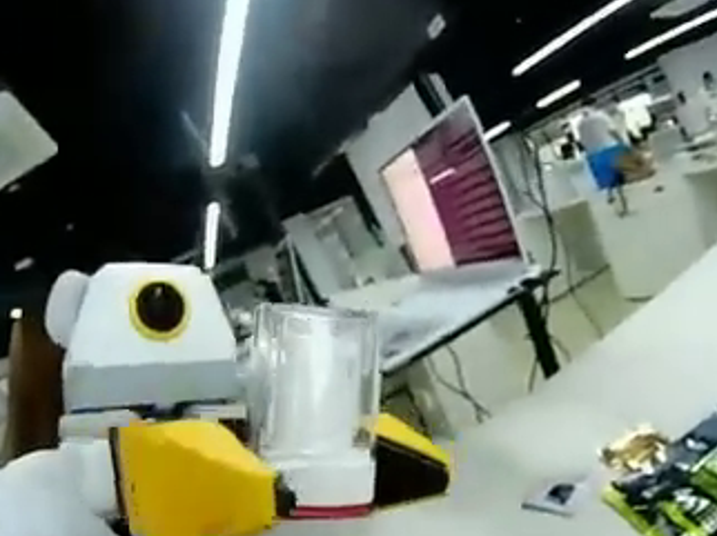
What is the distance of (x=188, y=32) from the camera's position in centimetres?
241.3

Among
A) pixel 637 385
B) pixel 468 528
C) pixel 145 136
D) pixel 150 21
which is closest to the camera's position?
pixel 468 528

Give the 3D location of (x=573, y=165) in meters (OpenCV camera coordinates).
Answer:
(1.488, -0.761, 2.997)

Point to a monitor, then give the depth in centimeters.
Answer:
[448, 174], 70.8 centimeters

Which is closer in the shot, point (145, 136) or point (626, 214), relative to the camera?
point (626, 214)

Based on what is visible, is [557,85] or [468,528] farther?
[557,85]

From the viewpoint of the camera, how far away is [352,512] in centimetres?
8.6

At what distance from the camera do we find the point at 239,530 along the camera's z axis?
0.225ft

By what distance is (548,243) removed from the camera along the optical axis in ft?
11.852

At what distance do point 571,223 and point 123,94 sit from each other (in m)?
3.395

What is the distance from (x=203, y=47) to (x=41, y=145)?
45.68 inches

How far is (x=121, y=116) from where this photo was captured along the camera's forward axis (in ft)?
9.404

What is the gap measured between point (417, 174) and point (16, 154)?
264.5cm

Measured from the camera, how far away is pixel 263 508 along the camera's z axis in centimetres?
6.7

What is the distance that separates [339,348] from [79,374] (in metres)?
0.126

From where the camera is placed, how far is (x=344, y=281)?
4.857 meters

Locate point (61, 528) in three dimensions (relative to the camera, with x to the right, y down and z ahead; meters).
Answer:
(-0.162, 0.137, 0.190)

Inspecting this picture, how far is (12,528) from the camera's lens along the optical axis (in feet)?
0.589
